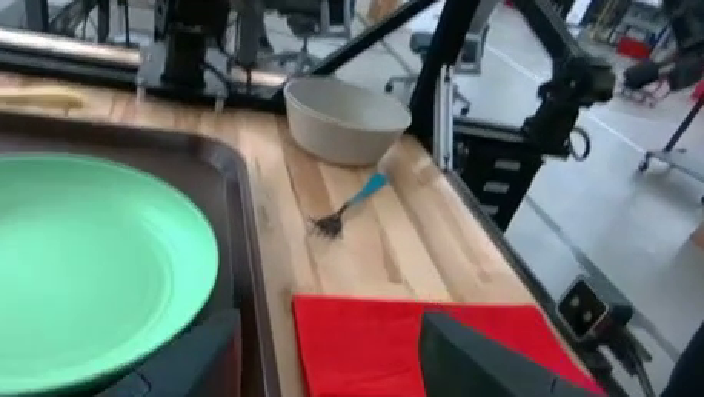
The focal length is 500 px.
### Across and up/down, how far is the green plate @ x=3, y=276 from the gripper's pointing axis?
It's 8.8 inches left and 3.4 inches down.

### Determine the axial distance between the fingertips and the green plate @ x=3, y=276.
Still 9.4 inches.

